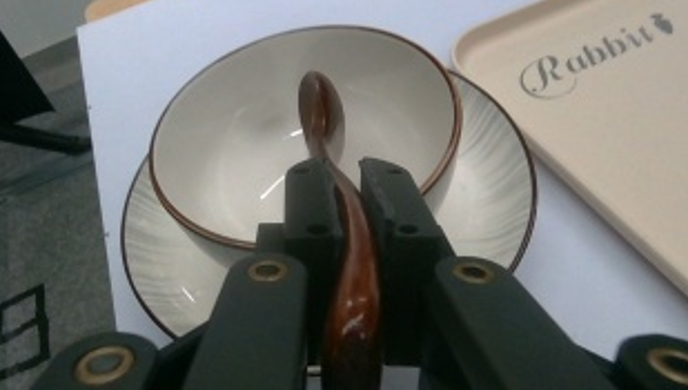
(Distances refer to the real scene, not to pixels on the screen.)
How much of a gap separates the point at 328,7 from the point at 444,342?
13.04 inches

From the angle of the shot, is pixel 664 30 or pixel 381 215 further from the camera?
pixel 664 30

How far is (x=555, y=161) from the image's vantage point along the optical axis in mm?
233

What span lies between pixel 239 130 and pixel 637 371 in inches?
7.41

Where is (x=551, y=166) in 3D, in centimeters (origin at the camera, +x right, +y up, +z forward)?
(9.8, 1.4, 23.7)

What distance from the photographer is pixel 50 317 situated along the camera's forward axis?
0.977 metres

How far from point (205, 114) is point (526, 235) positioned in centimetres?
13.9

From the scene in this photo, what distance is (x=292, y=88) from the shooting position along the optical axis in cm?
22.4

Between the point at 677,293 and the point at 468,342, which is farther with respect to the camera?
the point at 677,293

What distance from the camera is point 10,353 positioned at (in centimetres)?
93.3

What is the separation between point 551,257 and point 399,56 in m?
0.106

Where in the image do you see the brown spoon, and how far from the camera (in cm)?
[359,244], 9.2 cm

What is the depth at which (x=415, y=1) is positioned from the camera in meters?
0.353

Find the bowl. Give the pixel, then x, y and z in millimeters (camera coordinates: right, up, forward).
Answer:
(230, 139), at (-52, 25, 219)

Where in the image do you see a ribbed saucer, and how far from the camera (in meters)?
(495, 183), 0.215 meters

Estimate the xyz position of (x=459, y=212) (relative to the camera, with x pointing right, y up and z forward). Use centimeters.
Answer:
(5.1, -0.8, 21.9)

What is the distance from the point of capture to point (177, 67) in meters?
0.343

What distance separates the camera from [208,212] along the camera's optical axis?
0.203 m

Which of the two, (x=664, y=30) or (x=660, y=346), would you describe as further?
(x=664, y=30)

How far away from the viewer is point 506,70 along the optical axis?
0.945 ft
